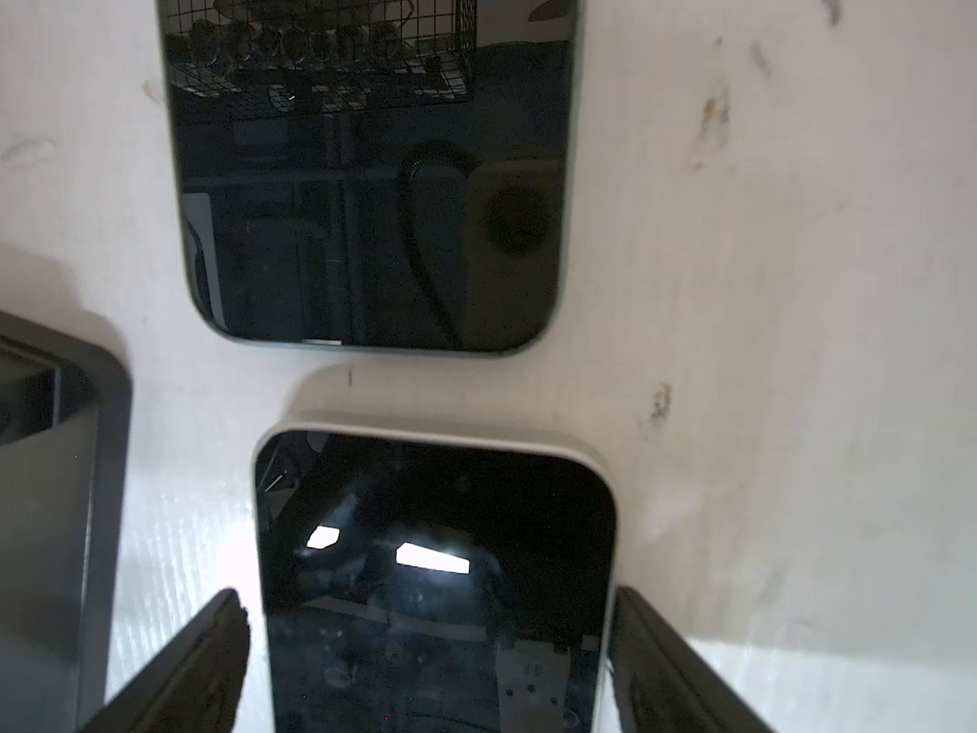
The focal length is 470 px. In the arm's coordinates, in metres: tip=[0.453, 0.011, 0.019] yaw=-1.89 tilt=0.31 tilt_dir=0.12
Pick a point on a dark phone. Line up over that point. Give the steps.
Dark phone: pixel (372, 159)
Going straight down, the gripper lands at: (424, 617)
Error right in the picture ~ -0.009 m
Error up in the picture ~ 0.082 m
Picture right, in the arm's axes = (cos(yaw), sin(yaw)) = (cos(-1.89), sin(-1.89)) = (-0.314, -0.949)
Picture up, in the arm's axes = (-sin(yaw), cos(yaw)) = (0.949, -0.314)
Move = error right * picture right + error up * picture up = -0.009 * (-0.314, -0.949) + 0.082 * (0.949, -0.314) = (0.081, -0.017) m
New position = tip + move = (0.453, 0.011) + (0.081, -0.017) = (0.534, -0.006) m
Distance to move = sqrt(0.081**2 + (-0.017)**2) = 0.083 m
Lined up already (within 0.02 m)? 0.083 >= 0.02, so no
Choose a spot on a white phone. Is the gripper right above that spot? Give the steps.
White phone: pixel (430, 492)
Going straight down, the gripper lands at: (424, 617)
Error right in the picture ~ 0.001 m
Error up in the picture ~ 0.026 m
Picture right, in the arm's axes = (cos(yaw), sin(yaw)) = (cos(-1.89), sin(-1.89)) = (-0.314, -0.949)
Picture up, in the arm's axes = (-sin(yaw), cos(yaw)) = (0.949, -0.314)
Move = error right * picture right + error up * picture up = 0.001 * (-0.314, -0.949) + 0.026 * (0.949, -0.314) = (0.024, -0.009) m
New position = tip + move = (0.453, 0.011) + (0.024, -0.009) = (0.477, 0.002) m
Distance to move = sqrt(0.024**2 + (-0.009)**2) = 0.026 m
Lined up (within 0.02 m)? 0.026 >= 0.02, so no
